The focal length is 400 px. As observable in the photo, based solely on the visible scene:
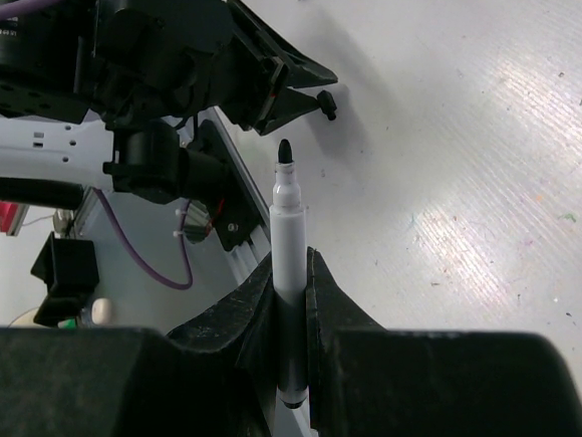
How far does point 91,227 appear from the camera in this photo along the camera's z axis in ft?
2.824

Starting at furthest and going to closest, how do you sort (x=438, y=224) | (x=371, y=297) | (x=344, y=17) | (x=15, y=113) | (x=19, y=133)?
(x=344, y=17) > (x=19, y=133) > (x=371, y=297) > (x=438, y=224) > (x=15, y=113)

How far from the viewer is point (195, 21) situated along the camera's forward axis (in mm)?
234

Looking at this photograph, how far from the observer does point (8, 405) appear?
0.105ft

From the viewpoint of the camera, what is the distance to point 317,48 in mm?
445

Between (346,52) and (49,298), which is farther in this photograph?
(49,298)

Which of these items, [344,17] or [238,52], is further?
[344,17]

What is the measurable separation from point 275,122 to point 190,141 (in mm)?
256

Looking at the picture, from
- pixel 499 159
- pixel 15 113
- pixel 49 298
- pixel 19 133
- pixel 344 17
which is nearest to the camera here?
pixel 15 113

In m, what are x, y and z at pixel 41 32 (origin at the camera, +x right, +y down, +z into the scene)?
(-0.151, -0.113, 0.242)

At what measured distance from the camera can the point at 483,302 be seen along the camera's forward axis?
29.0cm

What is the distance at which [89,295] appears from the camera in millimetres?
798

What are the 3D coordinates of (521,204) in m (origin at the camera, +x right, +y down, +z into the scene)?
(0.168, -0.010, 0.278)

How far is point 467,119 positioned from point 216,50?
0.672 ft

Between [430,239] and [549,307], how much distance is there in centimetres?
9.8

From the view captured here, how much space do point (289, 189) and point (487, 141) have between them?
25.9 cm

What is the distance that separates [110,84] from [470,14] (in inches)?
11.49

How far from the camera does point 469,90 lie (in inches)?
12.41

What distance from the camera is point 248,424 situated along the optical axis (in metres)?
0.068

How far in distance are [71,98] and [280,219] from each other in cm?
22.4

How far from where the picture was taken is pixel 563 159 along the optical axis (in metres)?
0.262

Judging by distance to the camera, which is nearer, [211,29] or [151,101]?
[211,29]

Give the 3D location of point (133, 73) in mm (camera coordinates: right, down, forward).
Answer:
(-103, -95, 259)
